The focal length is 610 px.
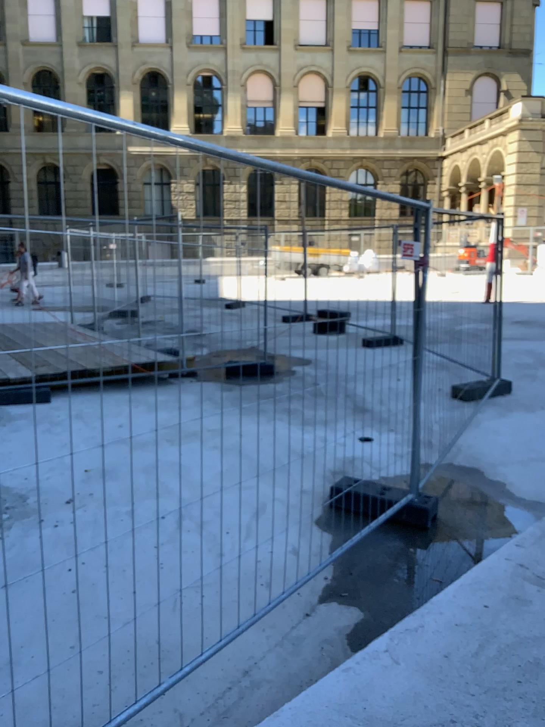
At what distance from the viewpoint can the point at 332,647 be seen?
265 cm

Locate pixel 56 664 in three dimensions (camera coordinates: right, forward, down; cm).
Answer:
(-89, 251, 124)

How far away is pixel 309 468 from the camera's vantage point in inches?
189

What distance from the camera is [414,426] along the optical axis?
143 inches

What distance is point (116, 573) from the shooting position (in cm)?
321

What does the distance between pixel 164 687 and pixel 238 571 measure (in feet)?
3.09

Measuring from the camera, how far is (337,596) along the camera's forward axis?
120 inches

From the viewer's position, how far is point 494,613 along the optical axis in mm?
2641

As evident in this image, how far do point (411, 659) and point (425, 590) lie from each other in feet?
2.75

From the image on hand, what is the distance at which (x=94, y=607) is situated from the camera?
9.50ft

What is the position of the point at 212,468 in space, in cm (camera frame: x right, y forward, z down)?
(-48, 481, 84)

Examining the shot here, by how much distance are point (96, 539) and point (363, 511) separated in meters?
1.66

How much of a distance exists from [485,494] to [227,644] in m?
2.40

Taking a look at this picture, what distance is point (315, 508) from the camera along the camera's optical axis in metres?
4.05

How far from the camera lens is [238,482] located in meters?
4.50

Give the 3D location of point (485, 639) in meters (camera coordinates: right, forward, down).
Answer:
(0.85, 2.45, 1.11)
